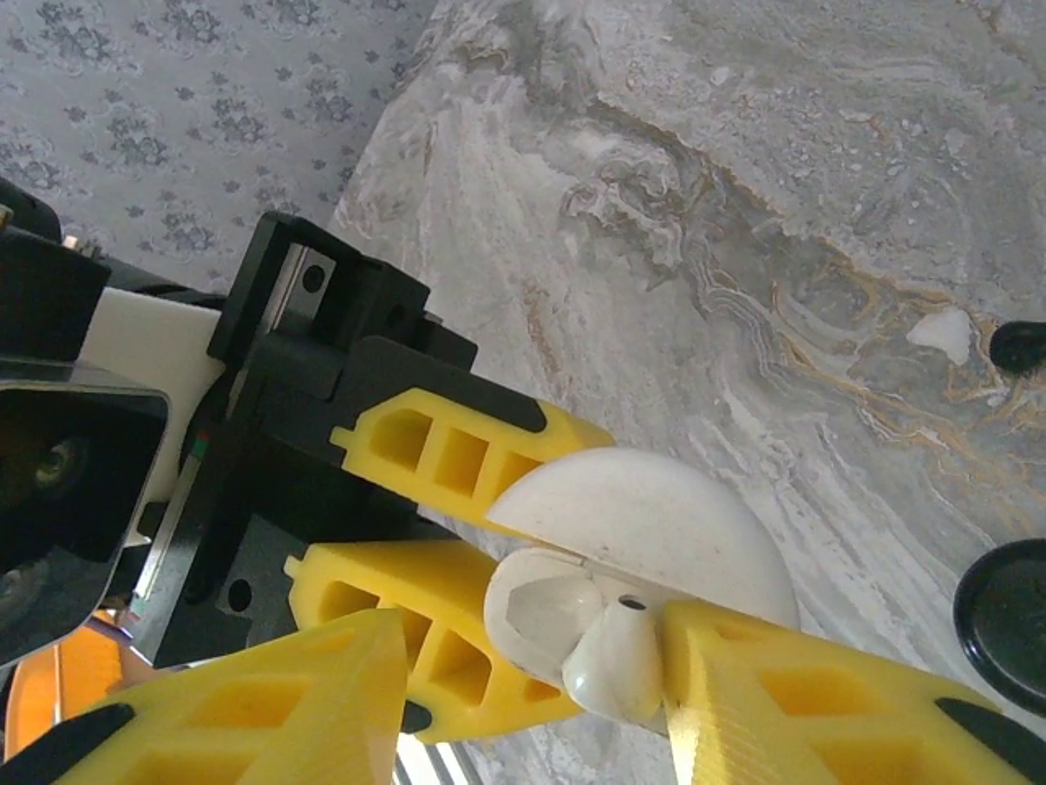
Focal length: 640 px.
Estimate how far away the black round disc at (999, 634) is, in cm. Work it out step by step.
Physical size ≈ 4.0 cm
Edge pixels: (999, 548), (999, 690)
Size in the image = 690 − 548 = 142 px
Depth = focal length × physical size / size in the image = 640 × 4.0 / 142 = 18.0 cm
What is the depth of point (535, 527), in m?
0.093
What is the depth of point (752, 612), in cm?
8.6
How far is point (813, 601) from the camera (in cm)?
23.5
